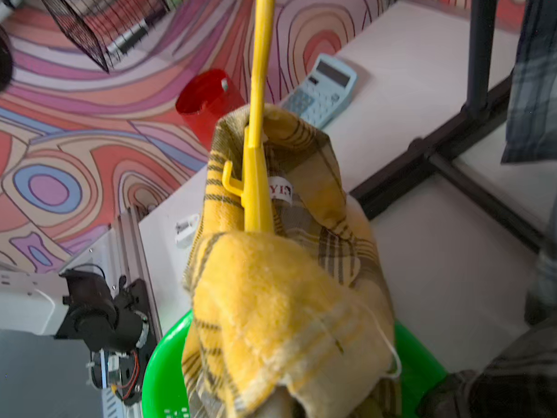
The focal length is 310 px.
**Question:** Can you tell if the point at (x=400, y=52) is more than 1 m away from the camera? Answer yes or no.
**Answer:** no

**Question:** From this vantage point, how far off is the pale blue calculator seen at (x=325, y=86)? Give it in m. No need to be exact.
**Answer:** approx. 0.59 m

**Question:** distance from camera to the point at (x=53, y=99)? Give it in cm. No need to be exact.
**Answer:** approx. 55 cm

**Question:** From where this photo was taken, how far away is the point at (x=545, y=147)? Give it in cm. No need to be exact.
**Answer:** approx. 37 cm

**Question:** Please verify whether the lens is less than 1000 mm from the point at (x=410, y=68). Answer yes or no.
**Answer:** yes

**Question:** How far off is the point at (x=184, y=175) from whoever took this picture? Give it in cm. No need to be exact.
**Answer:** approx. 74 cm

